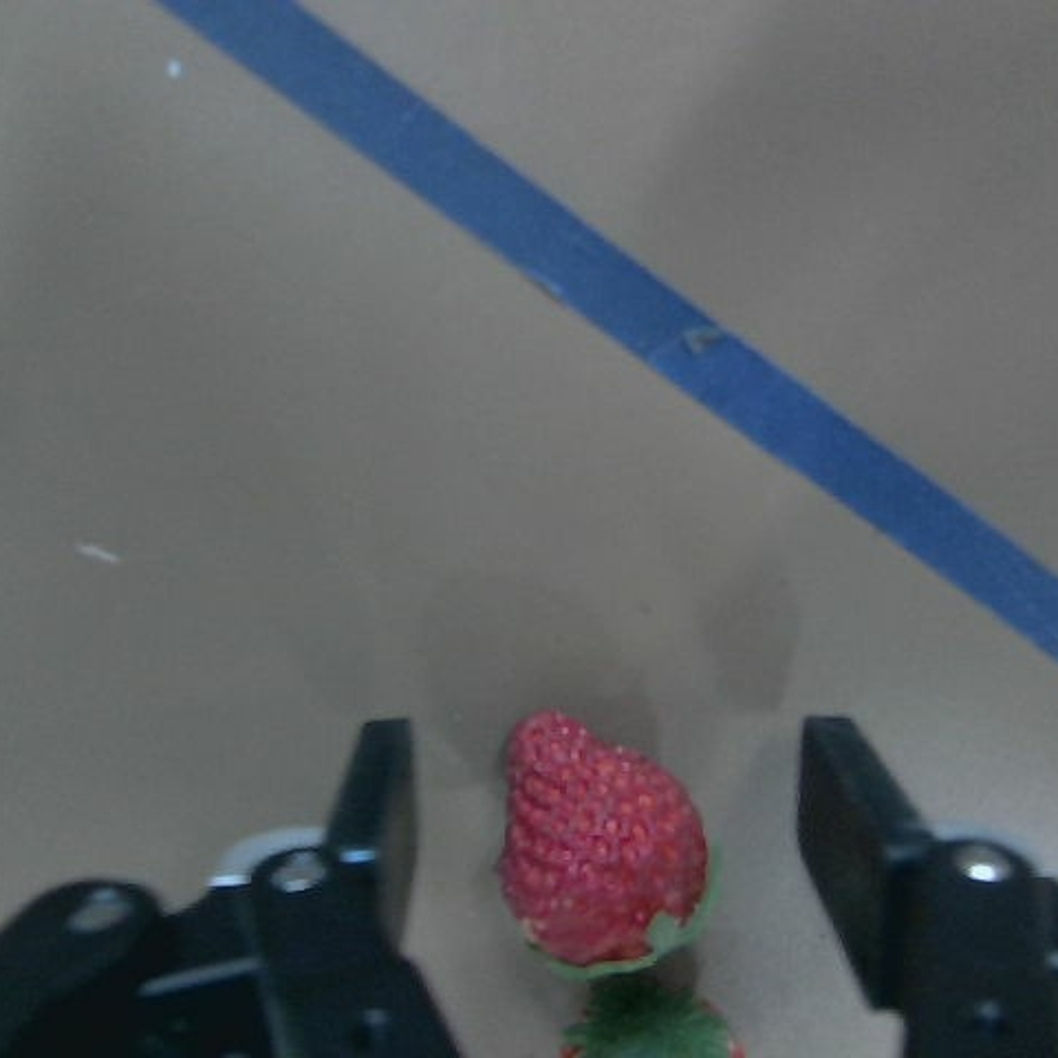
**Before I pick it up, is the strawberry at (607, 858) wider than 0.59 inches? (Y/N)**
Y

